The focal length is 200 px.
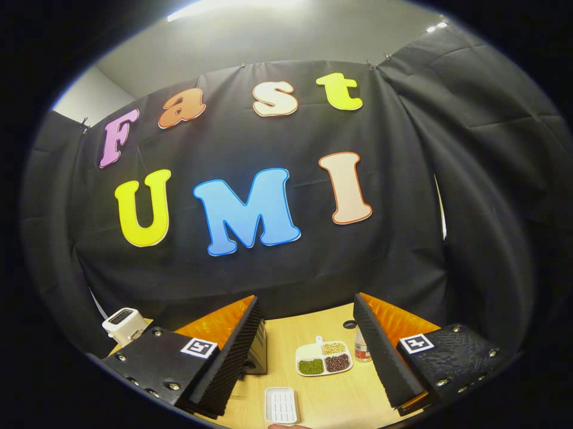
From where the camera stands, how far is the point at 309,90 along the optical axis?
2.226 feet

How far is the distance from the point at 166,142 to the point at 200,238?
1.551 feet

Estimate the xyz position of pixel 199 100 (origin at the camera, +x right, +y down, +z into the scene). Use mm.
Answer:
(-400, -571, 635)

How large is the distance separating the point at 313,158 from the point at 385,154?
1.018 feet

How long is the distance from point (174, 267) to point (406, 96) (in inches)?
52.36

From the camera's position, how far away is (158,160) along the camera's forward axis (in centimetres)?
62.4

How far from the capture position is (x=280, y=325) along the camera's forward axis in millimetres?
612

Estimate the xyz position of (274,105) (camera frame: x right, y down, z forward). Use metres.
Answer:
(-0.058, -0.514, 0.669)

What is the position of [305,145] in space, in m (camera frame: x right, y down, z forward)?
(0.069, -0.299, 0.675)

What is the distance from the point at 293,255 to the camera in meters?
0.669

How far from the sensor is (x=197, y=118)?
638mm

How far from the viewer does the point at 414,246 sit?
25.51 inches

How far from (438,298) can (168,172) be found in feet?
4.223

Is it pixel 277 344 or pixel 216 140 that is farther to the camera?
pixel 216 140

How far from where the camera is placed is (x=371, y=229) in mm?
682

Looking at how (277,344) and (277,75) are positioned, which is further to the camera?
(277,75)

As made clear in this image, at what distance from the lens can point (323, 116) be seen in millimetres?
679

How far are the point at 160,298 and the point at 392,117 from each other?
136.9cm

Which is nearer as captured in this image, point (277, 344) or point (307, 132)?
point (277, 344)

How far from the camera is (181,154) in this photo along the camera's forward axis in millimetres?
635

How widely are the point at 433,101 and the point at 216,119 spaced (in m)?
0.909
